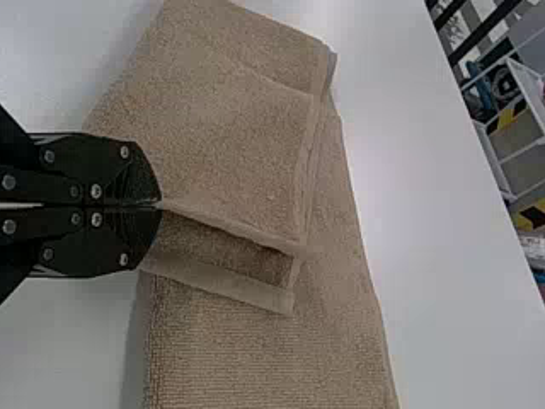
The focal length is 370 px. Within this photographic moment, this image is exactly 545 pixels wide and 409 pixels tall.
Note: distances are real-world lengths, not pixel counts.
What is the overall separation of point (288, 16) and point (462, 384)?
0.42 m

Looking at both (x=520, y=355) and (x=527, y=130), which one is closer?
(x=520, y=355)

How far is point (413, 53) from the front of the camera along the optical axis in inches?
21.68

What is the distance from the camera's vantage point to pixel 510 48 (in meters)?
2.25

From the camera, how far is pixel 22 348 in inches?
7.29

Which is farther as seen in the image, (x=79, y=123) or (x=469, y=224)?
(x=469, y=224)

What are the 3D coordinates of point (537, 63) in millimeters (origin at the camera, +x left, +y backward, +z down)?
(-1533, -2066, -815)

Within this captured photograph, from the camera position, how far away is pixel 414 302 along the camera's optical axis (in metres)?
0.31

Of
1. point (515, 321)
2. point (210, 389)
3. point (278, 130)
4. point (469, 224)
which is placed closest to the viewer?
point (210, 389)

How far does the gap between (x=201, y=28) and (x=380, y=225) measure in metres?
0.24

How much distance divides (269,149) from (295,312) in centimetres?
12.4

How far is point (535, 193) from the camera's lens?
1925 mm

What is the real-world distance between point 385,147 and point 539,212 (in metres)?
2.00

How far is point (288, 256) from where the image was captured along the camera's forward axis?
10.05 inches

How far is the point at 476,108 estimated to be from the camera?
8.010 ft

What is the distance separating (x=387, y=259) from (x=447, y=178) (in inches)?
6.51

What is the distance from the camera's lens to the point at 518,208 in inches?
78.53

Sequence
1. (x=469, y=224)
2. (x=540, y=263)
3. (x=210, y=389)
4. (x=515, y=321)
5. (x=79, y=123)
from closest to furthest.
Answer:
(x=210, y=389), (x=79, y=123), (x=515, y=321), (x=469, y=224), (x=540, y=263)

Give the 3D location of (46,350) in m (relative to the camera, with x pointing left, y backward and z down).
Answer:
(0.114, -0.189, 0.073)

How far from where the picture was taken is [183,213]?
0.22 metres

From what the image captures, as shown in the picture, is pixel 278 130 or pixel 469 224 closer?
pixel 278 130

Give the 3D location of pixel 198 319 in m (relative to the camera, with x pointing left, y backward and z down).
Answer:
(0.043, -0.219, 0.068)

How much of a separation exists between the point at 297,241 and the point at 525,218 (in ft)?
7.25
